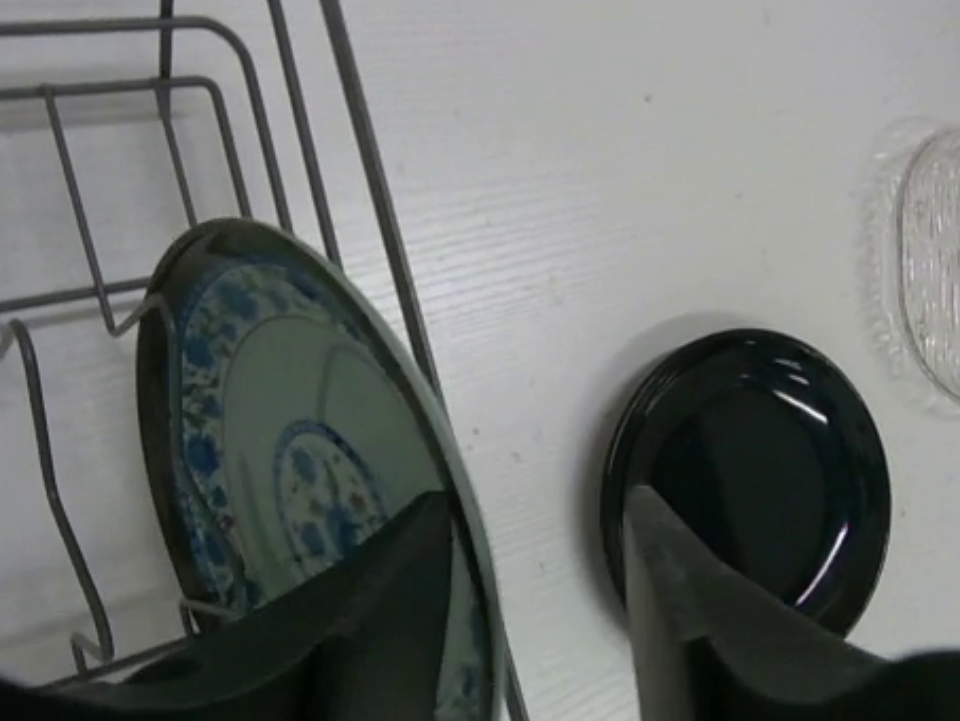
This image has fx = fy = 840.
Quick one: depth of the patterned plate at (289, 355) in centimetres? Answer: 18.3
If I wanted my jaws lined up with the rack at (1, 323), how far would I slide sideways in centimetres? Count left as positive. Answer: 17.0
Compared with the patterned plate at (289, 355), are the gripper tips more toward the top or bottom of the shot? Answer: bottom
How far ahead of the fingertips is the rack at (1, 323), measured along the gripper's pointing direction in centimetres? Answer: 10.3
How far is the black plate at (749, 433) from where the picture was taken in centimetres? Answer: 36.2
